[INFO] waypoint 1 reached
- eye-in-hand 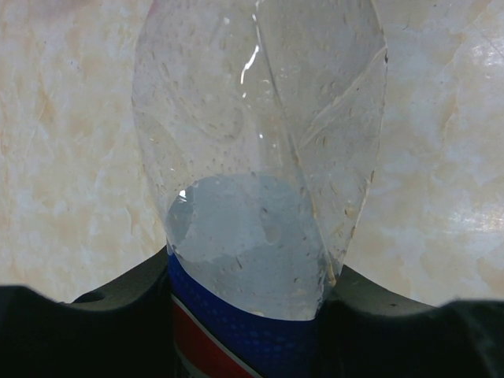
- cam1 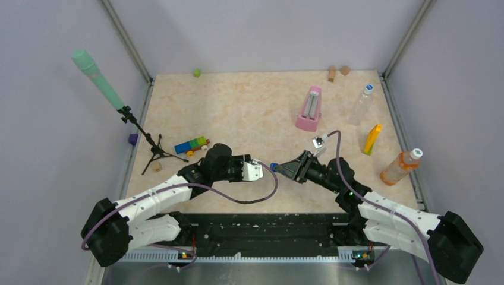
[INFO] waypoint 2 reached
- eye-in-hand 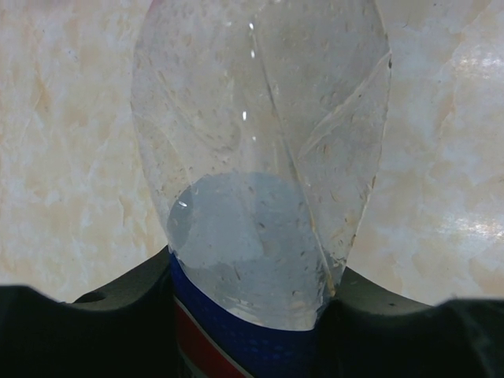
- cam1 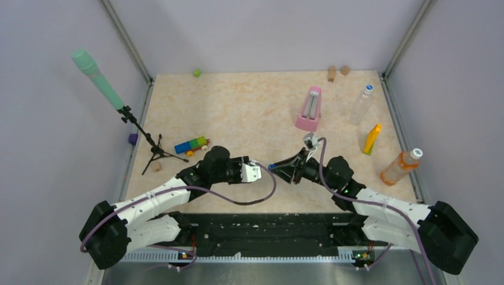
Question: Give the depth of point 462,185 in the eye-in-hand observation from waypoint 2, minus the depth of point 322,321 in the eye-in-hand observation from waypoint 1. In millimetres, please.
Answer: 107

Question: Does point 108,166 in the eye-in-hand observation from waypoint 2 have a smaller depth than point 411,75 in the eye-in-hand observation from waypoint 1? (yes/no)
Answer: no

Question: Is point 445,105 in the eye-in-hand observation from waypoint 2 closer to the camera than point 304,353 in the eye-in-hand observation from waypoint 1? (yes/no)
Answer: no

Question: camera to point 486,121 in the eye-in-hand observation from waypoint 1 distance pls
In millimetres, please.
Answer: 193

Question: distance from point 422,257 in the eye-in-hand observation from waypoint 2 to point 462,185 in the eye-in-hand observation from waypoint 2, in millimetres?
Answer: 47

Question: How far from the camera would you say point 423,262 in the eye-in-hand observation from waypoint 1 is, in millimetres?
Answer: 207

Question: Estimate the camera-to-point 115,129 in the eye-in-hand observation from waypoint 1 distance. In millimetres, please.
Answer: 320

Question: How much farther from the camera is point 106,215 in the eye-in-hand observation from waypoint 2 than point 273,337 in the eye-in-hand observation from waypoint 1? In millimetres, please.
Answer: 255

